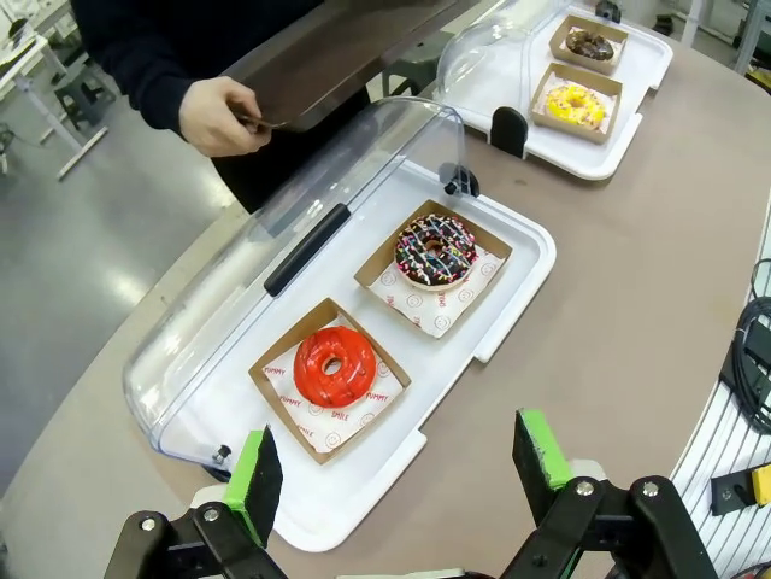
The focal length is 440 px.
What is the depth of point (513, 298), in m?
0.471
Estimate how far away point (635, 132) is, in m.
0.548
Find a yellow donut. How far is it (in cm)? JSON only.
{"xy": [571, 103], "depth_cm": 57.6}
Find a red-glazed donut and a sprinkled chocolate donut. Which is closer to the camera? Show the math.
Red-glazed donut: pixel (333, 346), depth ≈ 46.5 cm
Sprinkled chocolate donut: pixel (435, 247), depth ≈ 52.4 cm
Comparison: 46.5 < 52.4
Closer: red-glazed donut
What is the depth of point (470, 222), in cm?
51.2
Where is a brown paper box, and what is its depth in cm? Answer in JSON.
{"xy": [328, 310], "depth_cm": 50.0}
